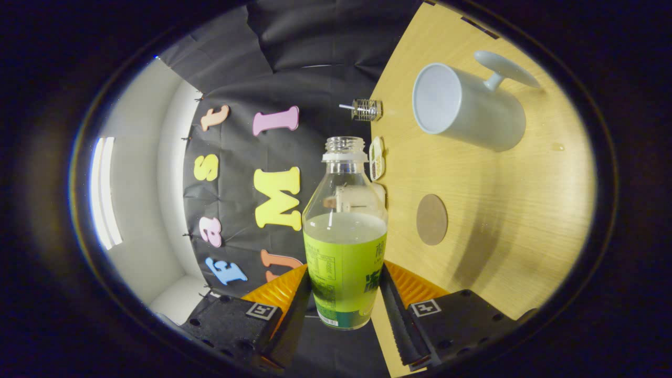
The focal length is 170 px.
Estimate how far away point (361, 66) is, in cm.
72.3
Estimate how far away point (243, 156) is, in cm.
76.5
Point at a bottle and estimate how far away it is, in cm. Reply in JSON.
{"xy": [344, 213], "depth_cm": 9.9}
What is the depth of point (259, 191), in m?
0.782
